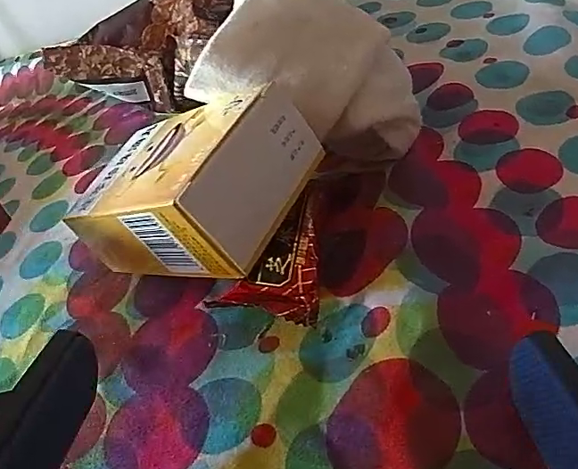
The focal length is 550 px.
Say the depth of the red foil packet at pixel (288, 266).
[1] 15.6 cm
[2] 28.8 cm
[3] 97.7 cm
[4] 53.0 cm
[1] 15.6 cm
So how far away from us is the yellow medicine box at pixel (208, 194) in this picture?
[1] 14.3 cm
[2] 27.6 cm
[1] 14.3 cm
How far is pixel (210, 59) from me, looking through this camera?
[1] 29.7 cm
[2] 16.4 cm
[2] 16.4 cm
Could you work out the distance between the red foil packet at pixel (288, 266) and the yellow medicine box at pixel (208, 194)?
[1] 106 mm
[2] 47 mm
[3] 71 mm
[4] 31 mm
[4] 31 mm
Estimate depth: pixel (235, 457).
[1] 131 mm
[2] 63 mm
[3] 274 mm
[1] 131 mm
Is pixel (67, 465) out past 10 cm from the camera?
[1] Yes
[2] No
[1] Yes
